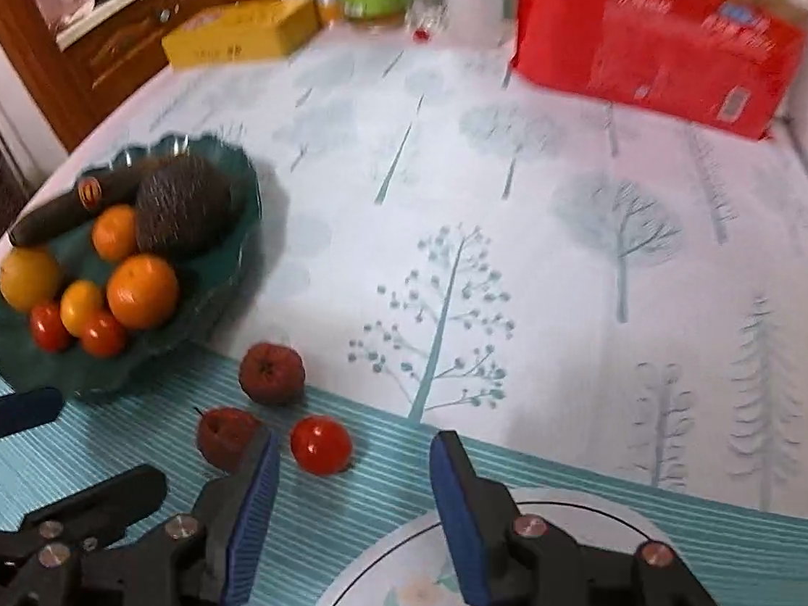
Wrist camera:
I'd like to know the width of the red tomato at column 322, row 443.
A: 1.7cm
B: 2.7cm
B
I'd like to know the width of the wrinkled dark red fruit at column 269, row 369.
A: 0.8cm
B: 2.0cm
C: 1.2cm
D: 3.2cm
D
Which one is closer to the lens, the red tomato at column 322, row 443 or the smooth red fruit at column 104, row 339, in this image?
A: the red tomato
B: the smooth red fruit
A
Estimate how far from the lens the wrinkled dark red fruit at column 269, row 369 is.
A: 33.1cm
B: 53.6cm
C: 20.4cm
D: 86.8cm
C
